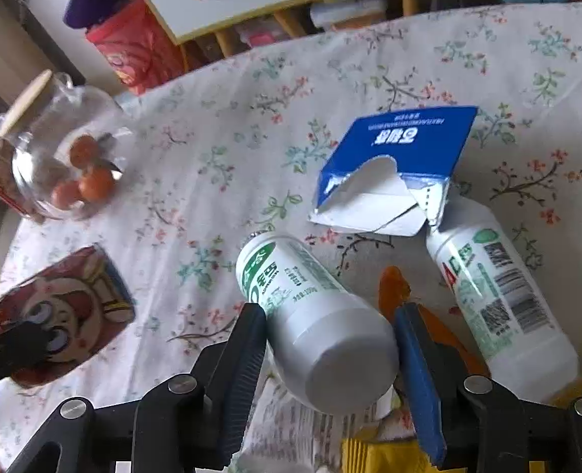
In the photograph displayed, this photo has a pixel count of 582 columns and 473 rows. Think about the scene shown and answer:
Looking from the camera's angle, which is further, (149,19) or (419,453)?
(149,19)

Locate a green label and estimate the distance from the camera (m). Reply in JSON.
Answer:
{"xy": [289, 273], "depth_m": 0.126}

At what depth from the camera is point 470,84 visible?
217 mm

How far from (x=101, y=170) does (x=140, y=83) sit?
68.1 centimetres

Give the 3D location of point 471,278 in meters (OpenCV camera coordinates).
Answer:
(0.072, 0.018, 0.133)

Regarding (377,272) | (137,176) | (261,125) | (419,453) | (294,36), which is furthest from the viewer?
(294,36)

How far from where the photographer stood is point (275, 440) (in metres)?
0.155

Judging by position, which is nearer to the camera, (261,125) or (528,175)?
(528,175)

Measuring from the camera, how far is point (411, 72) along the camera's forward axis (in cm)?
24.5

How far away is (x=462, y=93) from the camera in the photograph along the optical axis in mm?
216

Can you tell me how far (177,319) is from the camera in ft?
0.726

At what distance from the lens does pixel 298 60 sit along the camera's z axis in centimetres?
30.4

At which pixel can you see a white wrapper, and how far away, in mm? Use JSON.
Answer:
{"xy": [289, 433], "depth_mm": 152}

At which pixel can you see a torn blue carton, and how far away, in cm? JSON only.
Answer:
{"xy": [396, 170], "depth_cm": 16.1}

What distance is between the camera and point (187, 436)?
66mm

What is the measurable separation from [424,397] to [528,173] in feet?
0.524

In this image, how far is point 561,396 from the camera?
0.339 ft

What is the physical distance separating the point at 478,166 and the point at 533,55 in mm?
123

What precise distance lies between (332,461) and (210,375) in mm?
102

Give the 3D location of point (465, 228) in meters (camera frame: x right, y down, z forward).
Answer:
(0.074, -0.002, 0.142)
